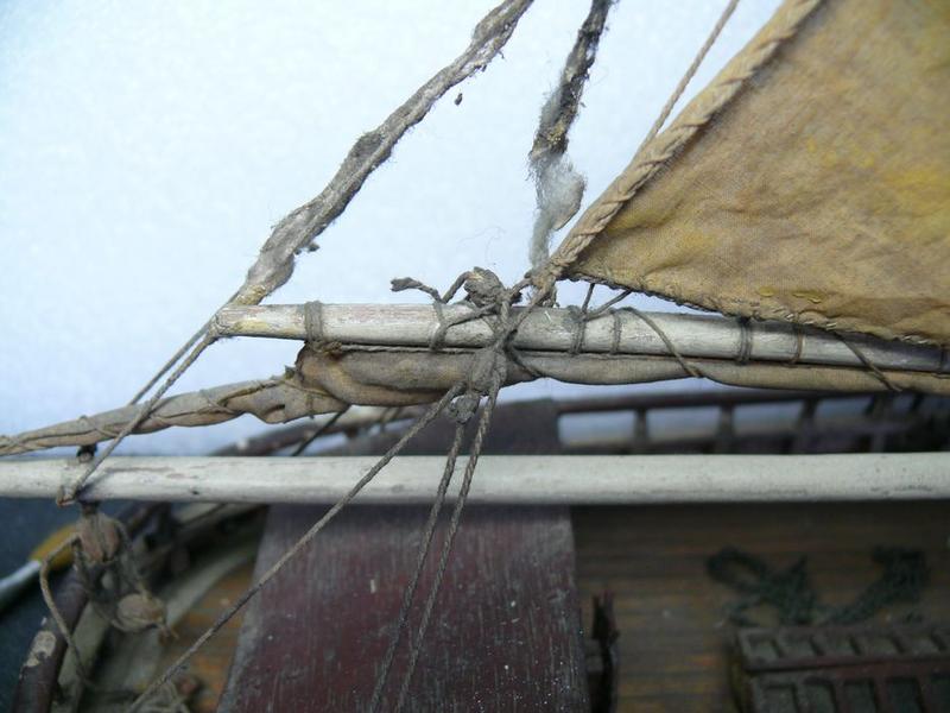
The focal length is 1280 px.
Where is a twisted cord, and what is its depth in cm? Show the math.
Pixel: (133, 422)
Endpoints: (59, 504), (213, 335)
Apparent size = sqrt((213 - 59)^2 + (504 - 335)^2) = 229 px
Actual size ≈ 3.9 cm
Depth = focal length * actual size / apparent size = 1280 * 3.9 / 229 = 21.8 cm
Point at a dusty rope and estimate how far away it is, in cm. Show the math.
Pixel: (318, 433)
Endpoints: (291, 455), (348, 407)
Apparent size = sqrt((348 - 291)^2 + (455 - 407)^2) = 75 px
Actual size ≈ 1.4 cm
Depth = focal length * actual size / apparent size = 1280 * 1.4 / 75 = 23.9 cm
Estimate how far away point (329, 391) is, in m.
0.21
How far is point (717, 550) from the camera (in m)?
0.28
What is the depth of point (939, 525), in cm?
28.1
